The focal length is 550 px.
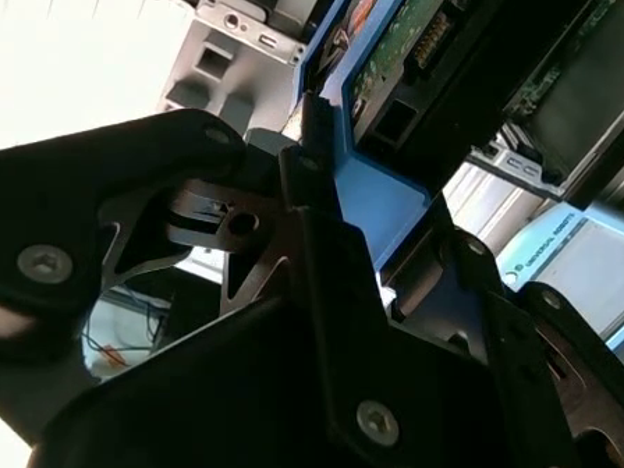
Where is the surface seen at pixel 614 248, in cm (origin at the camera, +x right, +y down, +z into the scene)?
(34.5, 1.7, 61.9)

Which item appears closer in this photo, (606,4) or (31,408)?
(31,408)

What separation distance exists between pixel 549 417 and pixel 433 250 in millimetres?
53

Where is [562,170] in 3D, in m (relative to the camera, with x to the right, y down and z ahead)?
(0.199, -0.051, 0.431)

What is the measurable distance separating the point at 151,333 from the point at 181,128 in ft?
5.43

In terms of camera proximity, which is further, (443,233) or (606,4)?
(606,4)

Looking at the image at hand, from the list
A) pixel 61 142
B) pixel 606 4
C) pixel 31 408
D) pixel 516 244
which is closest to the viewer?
pixel 31 408

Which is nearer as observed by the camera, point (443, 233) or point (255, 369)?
point (255, 369)

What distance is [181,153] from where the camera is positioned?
0.326 ft

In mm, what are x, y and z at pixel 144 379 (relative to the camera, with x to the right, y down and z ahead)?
(-19, 17, 66)

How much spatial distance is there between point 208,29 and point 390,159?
0.43 meters

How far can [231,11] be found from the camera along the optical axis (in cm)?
34.9

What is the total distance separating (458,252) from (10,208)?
0.09 metres

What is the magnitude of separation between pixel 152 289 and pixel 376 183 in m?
1.47

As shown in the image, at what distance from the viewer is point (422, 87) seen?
125 mm

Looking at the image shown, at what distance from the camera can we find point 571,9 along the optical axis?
11.0 cm

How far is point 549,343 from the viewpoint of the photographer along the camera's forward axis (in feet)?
0.38

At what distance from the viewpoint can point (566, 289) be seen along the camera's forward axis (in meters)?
0.65

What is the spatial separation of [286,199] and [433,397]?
0.04 m

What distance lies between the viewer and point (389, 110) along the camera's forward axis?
12.9cm

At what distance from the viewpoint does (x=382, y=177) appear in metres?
0.13

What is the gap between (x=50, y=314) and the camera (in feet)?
0.22

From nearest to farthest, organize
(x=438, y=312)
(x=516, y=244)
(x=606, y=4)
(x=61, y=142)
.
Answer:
1. (x=61, y=142)
2. (x=438, y=312)
3. (x=606, y=4)
4. (x=516, y=244)
